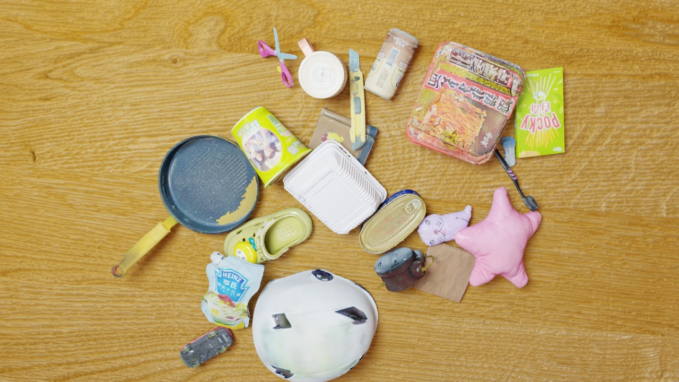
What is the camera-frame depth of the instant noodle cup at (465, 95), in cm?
87.0
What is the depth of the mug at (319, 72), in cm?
85.9
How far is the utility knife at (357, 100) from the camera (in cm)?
89.9
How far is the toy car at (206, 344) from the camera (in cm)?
103.8
